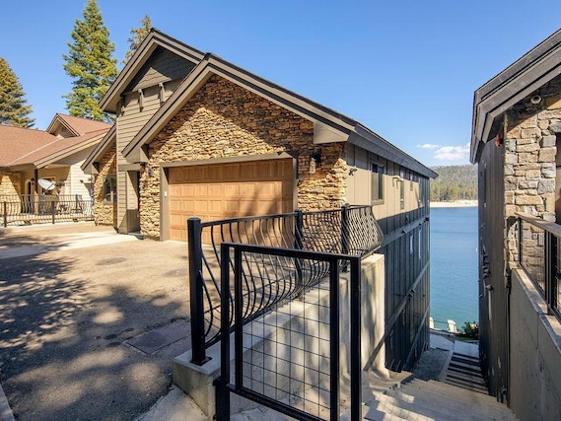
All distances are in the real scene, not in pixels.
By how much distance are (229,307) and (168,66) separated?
1137 cm

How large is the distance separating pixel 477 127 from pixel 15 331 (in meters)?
7.76

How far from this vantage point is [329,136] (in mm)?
6571

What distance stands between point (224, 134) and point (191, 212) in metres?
2.59

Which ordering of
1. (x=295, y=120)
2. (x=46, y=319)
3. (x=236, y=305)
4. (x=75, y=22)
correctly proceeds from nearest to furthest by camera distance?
1. (x=236, y=305)
2. (x=46, y=319)
3. (x=295, y=120)
4. (x=75, y=22)

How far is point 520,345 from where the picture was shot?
13.9ft

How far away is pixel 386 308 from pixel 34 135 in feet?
77.2

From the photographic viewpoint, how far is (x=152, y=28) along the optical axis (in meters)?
11.1

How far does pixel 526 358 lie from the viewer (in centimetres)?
382

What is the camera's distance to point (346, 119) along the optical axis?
6392mm

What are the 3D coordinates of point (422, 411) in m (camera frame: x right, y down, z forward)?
(1.86, 2.63, 4.22)

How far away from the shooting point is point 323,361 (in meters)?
3.60

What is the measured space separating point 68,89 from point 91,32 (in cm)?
540

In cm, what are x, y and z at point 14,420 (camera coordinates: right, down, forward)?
(-175, 138, 212)

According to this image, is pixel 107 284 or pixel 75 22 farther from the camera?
pixel 75 22

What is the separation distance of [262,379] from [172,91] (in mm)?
11130

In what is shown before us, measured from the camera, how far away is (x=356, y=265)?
1777mm

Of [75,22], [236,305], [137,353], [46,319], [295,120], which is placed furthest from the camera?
[75,22]

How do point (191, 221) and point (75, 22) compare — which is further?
point (75, 22)

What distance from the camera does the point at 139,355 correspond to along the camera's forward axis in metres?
3.01

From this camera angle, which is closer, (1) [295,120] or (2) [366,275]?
(2) [366,275]

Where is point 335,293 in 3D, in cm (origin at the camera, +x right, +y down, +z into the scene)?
(33, 49, 191)

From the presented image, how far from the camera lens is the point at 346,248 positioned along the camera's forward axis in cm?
492
